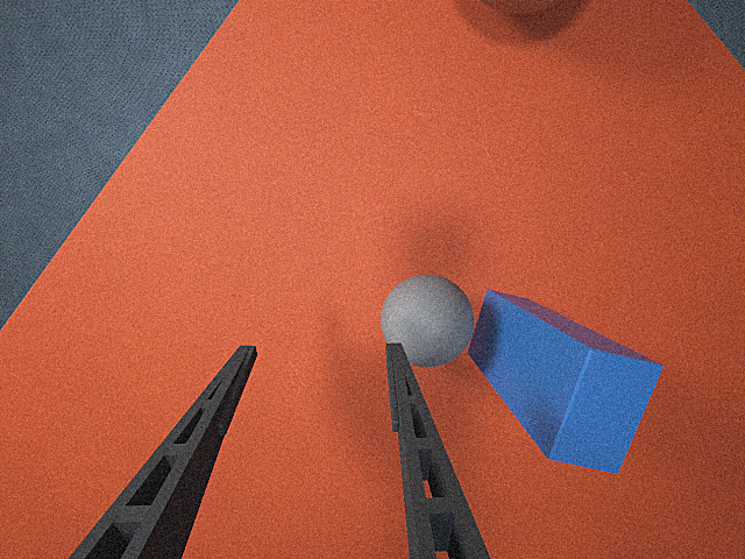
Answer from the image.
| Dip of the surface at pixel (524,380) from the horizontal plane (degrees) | 90 deg |
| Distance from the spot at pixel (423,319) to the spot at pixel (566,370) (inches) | 3 in |
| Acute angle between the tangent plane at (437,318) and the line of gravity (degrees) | 70 deg |
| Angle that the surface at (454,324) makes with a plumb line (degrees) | 64 deg |
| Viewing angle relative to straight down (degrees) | 10 deg |
